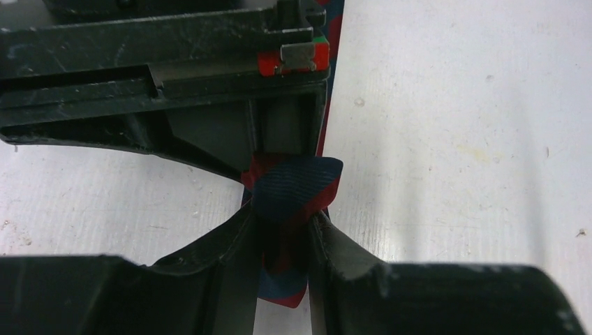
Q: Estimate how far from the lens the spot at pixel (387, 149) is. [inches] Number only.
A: 7.1
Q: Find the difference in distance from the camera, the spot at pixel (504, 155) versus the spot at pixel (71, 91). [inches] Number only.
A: 4.0
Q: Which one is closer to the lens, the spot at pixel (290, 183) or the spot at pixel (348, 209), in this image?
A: spot at pixel (290, 183)
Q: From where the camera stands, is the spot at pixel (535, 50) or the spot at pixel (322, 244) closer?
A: spot at pixel (322, 244)
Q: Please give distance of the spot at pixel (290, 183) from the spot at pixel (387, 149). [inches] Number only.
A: 3.4
